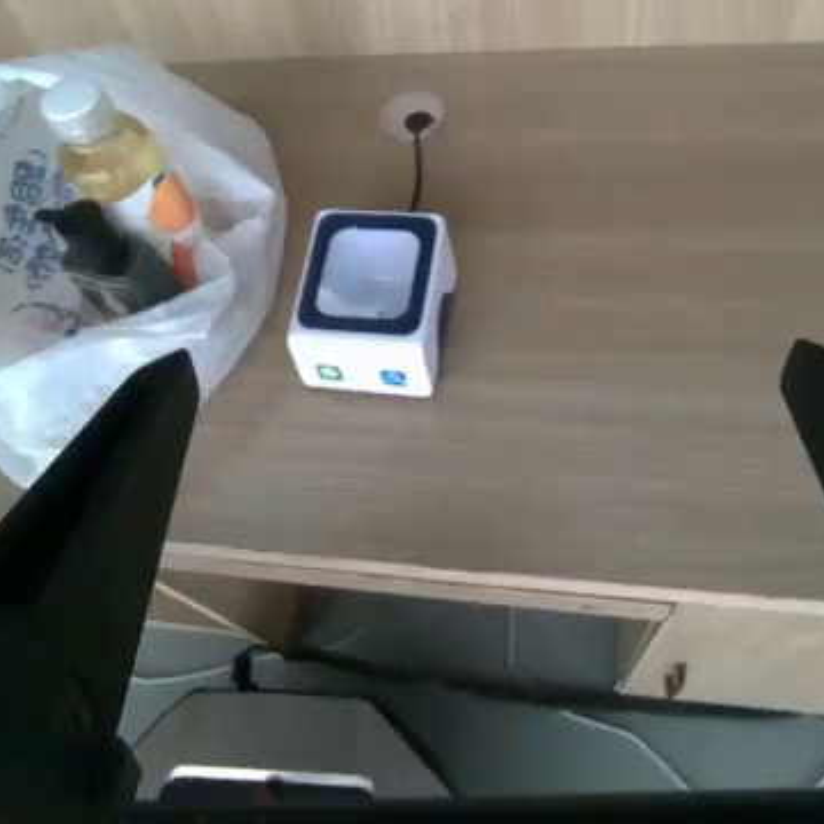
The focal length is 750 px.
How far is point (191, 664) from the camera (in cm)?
118.3
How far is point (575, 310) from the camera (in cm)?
53.6
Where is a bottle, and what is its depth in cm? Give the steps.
Position in the image: (113, 156)
Edge pixels: (104, 205), (160, 149)
Size in the image = sqrt((160 - 104)^2 + (205 - 149)^2) = 79 px
Physical size: about 5.1 cm
Distance from the camera = focal length * physical size / size in the image = 750 * 5.1 / 79 = 48.4 cm
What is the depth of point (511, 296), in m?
0.55
